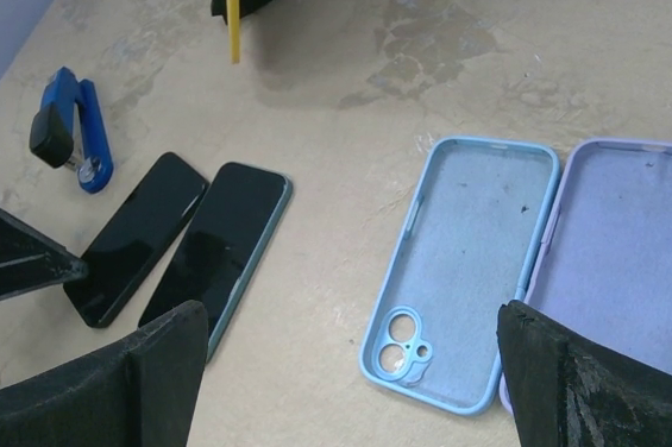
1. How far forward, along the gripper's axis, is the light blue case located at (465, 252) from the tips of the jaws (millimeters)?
About 101 millimeters, forward only.
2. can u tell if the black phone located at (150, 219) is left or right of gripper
It's left for the black phone located at (150, 219).
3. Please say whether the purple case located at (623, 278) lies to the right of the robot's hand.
yes
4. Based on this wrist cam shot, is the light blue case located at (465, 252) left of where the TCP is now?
no
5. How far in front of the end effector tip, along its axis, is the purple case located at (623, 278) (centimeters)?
6.5 centimeters forward.
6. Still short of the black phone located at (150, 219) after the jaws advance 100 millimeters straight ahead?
yes
